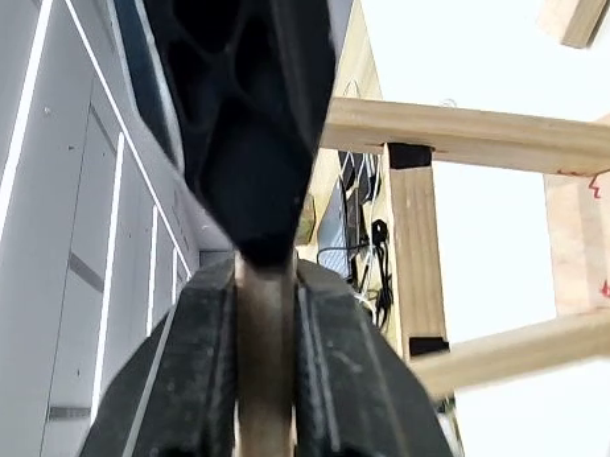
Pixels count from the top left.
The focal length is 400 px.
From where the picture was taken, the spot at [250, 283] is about 3.0 in away.
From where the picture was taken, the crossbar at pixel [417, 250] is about 9.0 in away.
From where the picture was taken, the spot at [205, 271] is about 3.3 in away.
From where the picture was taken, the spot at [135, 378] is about 2.2 in away.
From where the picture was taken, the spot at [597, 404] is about 11.1 in away.
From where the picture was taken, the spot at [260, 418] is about 3.2 in away.
